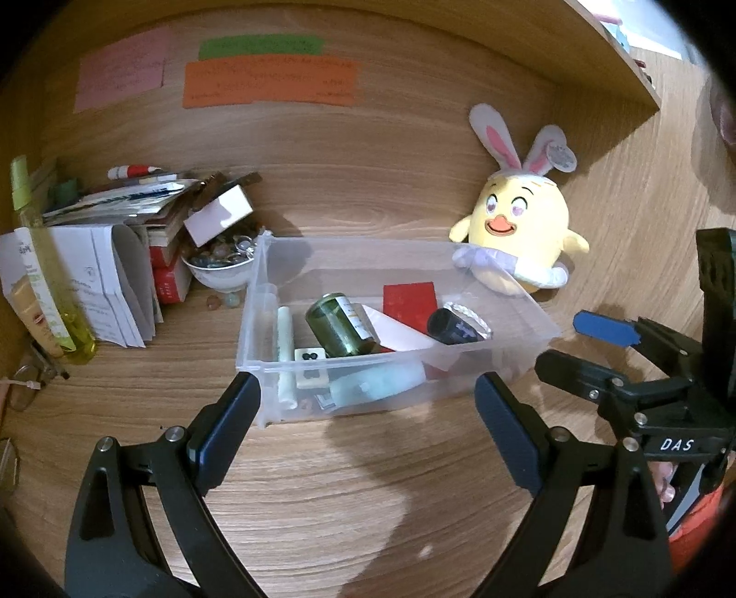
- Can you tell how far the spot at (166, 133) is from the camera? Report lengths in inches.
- About 9.2 in.
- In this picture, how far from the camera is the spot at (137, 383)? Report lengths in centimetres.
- About 18.7 cm.
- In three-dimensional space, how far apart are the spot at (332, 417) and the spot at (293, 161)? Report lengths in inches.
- About 11.5 in.
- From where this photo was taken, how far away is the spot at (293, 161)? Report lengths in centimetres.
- About 31.4 cm.
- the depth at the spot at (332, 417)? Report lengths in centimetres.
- About 20.8 cm.
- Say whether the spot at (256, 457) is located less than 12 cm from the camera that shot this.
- No.
